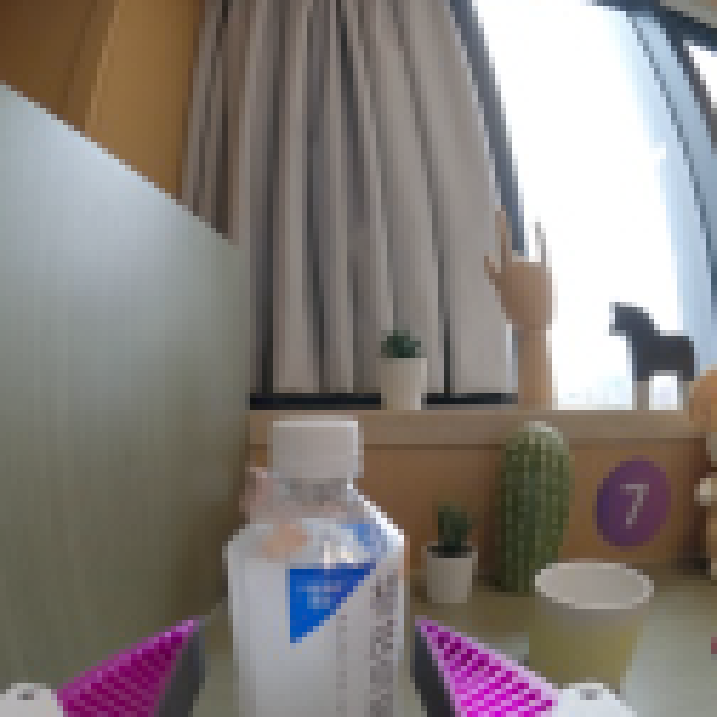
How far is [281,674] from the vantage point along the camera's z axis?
0.135 metres

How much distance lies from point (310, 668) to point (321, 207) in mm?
882

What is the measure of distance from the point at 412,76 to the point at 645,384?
2.622ft

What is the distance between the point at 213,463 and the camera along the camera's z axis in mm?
500

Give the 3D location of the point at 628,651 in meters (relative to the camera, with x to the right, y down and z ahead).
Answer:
(0.205, 0.199, 0.273)

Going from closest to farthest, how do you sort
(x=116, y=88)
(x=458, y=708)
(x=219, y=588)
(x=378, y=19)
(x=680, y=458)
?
(x=458, y=708) < (x=219, y=588) < (x=680, y=458) < (x=116, y=88) < (x=378, y=19)

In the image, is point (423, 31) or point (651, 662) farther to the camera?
point (423, 31)

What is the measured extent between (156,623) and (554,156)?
1350 mm

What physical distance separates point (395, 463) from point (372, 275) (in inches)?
15.58

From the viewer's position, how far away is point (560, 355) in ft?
3.782

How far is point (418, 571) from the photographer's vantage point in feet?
1.892

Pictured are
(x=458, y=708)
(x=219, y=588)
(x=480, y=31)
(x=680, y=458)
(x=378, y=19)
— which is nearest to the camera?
(x=458, y=708)

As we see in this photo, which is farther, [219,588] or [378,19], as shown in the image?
[378,19]

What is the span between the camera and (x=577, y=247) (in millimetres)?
1176

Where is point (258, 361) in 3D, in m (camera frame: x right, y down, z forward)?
(-0.172, 0.003, 0.859)

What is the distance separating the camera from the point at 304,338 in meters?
0.849

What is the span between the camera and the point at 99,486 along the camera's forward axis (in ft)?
0.950

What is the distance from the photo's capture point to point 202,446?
471 millimetres

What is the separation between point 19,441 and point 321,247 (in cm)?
75.2

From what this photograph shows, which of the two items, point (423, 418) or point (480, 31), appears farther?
point (480, 31)

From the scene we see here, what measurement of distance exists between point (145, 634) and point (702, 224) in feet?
5.341

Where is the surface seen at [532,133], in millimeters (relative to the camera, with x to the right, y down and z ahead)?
(482, -624, 1201)

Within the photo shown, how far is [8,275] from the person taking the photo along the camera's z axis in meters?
0.211
